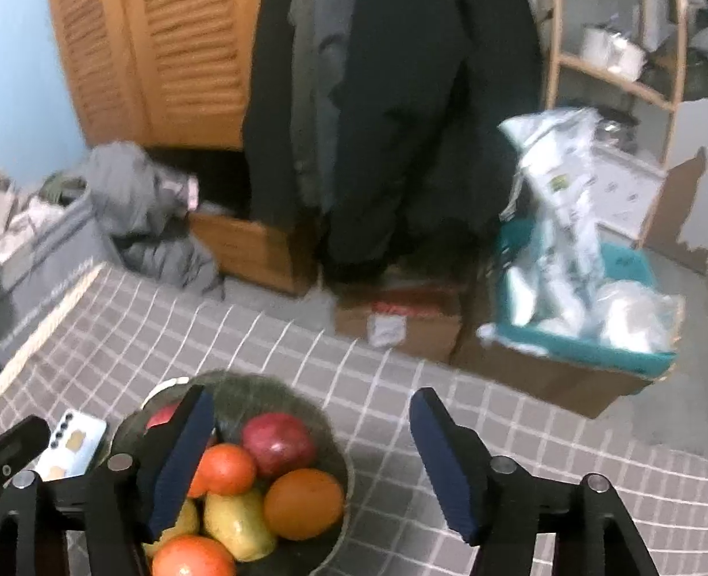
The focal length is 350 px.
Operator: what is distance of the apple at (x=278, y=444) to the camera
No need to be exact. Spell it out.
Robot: Twenty-six centimetres
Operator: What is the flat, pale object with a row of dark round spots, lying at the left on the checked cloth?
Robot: A smartphone
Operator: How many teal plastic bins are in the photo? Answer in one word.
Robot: One
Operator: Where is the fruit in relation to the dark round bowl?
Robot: The fruit is in the dark round bowl.
